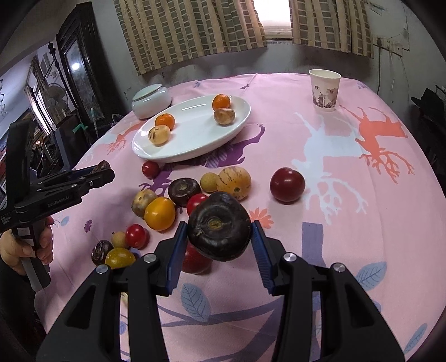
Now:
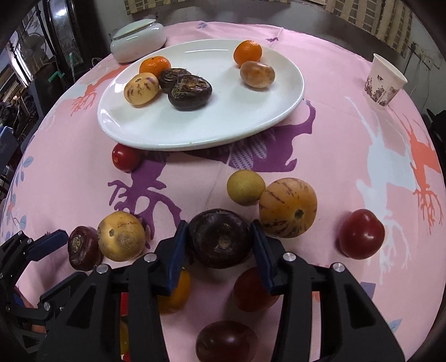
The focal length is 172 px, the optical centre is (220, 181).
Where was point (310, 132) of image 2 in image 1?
[257, 141]
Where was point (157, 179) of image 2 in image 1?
[167, 178]
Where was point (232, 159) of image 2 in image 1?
[207, 163]
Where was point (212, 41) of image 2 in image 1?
[200, 98]
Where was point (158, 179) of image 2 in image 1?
[167, 178]
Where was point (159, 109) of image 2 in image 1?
[169, 145]
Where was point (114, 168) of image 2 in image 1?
[143, 176]
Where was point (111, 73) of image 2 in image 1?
[134, 126]
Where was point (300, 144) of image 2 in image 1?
[248, 149]
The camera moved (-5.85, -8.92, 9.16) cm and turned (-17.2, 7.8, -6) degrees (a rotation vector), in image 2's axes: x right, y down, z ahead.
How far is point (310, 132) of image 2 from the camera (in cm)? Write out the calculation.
Match in image 1: (257, 141)
Lens distortion: too large to triangulate
Depth ≈ 15.8 cm
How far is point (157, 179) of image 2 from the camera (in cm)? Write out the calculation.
Match in image 1: (167, 178)
Lens distortion: small
Without the rotation = (167, 178) rotated by (17.2, -7.8, 6) degrees = (139, 115)
Disparity in y = 115 - 179 = -64 px
Pixels from centre = 115 - 181 = -66 px
Depth = (focal length · move down - pixels from centre · move ahead) / disparity = (172 · (-8.92) - (-66) · 9.16) / (-64) = (-1534.24 - (-604.56)) / (-64) = -929.68 / (-64) = 14.5 cm
